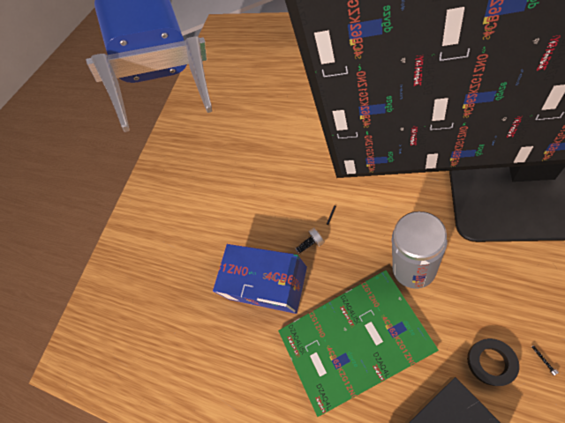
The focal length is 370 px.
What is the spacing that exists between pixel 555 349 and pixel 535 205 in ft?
0.632

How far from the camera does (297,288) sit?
555 mm

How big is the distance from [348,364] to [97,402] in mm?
406

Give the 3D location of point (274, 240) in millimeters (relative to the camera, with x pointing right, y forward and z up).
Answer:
(-14, 631, -48)

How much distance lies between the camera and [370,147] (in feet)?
1.585

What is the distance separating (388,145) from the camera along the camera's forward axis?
1.563 ft

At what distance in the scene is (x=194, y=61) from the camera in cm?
32.0

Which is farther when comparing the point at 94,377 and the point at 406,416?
the point at 94,377

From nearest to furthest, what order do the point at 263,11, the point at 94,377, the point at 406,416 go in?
the point at 406,416 < the point at 94,377 < the point at 263,11

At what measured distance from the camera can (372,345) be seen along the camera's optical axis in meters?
0.513

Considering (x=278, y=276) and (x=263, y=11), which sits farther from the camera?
(x=263, y=11)

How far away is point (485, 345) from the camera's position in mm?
472

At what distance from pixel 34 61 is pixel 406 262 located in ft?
8.420

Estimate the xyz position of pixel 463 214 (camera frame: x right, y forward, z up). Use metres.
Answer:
(0.267, 0.555, -0.005)

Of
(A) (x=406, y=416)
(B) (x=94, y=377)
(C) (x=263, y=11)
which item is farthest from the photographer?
(C) (x=263, y=11)

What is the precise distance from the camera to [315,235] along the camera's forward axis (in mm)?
582

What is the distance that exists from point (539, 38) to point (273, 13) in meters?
0.676

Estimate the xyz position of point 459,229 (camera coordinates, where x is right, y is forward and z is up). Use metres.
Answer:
(0.259, 0.548, -0.026)

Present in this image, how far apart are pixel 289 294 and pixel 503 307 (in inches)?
11.30

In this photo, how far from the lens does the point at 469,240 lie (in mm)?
543

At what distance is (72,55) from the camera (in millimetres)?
2191

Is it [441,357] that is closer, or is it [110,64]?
[110,64]

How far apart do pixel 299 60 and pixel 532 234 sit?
0.537 meters
